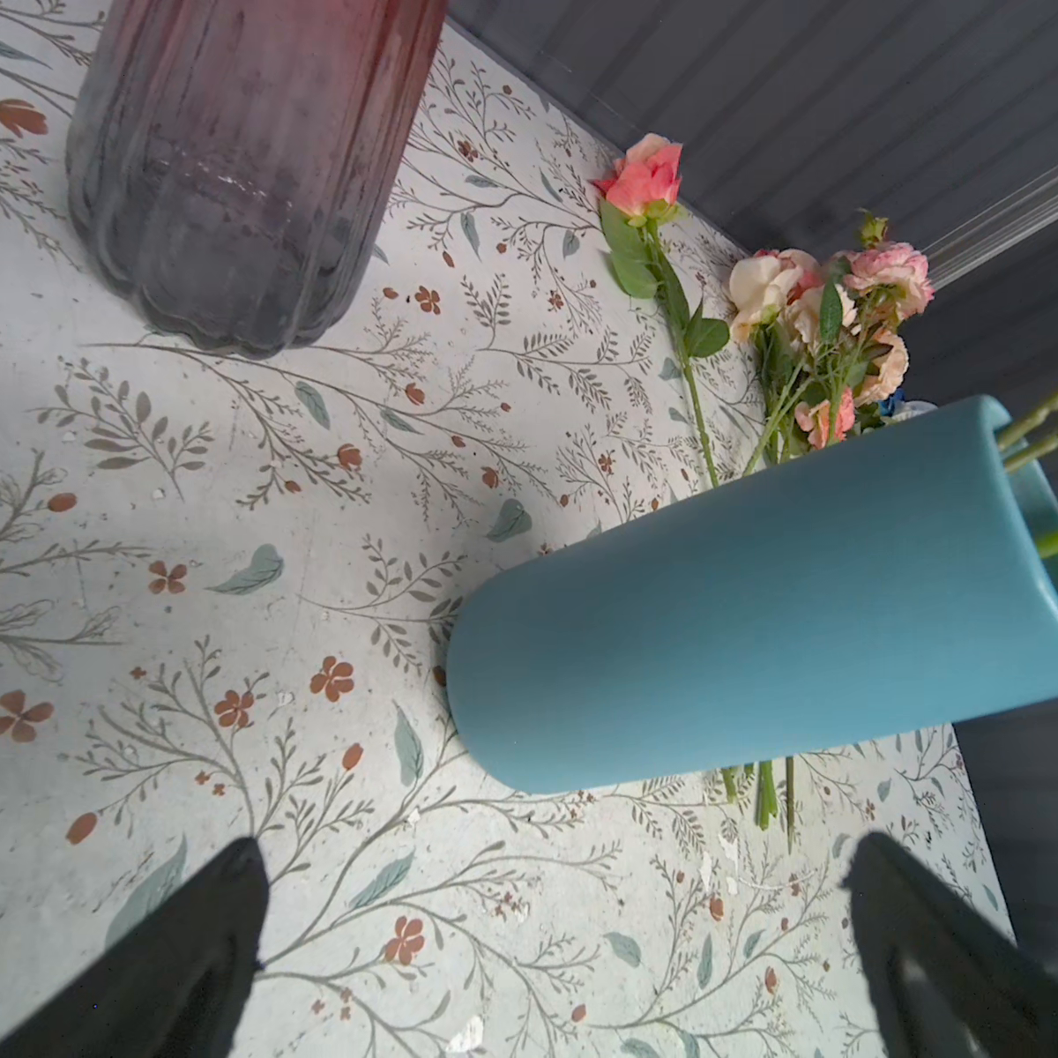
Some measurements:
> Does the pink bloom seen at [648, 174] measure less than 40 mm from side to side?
No.
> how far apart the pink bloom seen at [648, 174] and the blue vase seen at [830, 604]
422 mm.
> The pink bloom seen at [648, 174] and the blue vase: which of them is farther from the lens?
The pink bloom.
